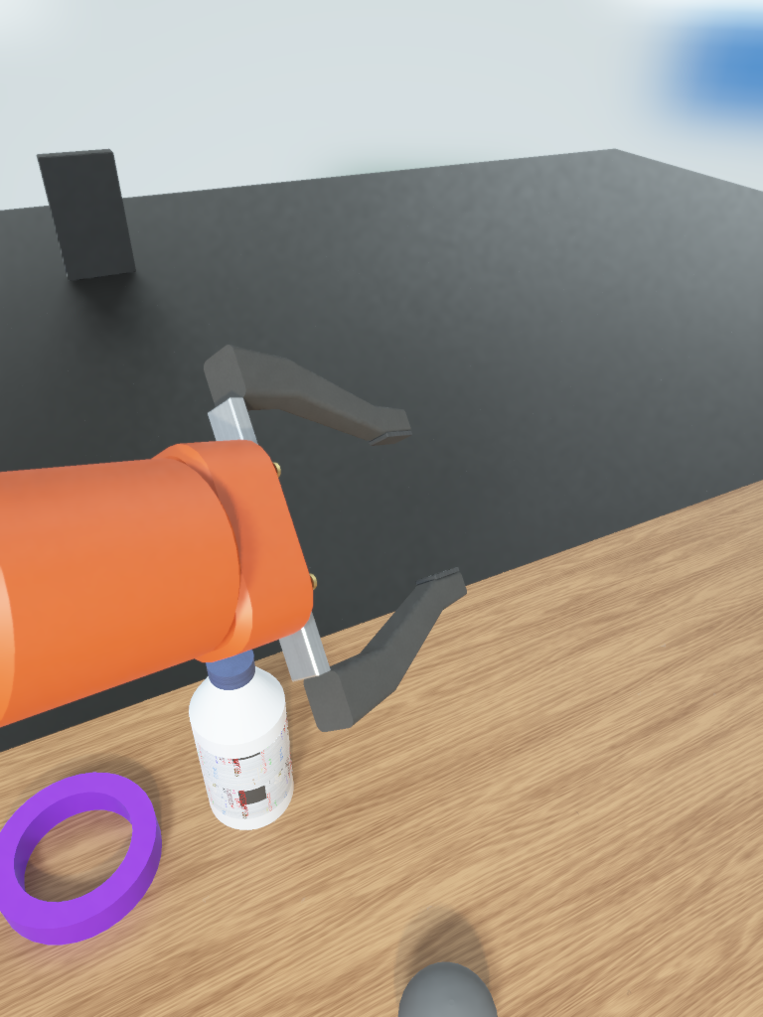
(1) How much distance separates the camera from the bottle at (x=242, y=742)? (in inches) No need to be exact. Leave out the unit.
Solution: 18
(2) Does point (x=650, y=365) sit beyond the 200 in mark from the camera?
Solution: No.
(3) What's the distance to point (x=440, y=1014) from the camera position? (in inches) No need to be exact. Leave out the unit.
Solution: 15
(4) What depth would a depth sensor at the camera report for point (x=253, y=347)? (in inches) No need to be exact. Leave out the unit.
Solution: 104
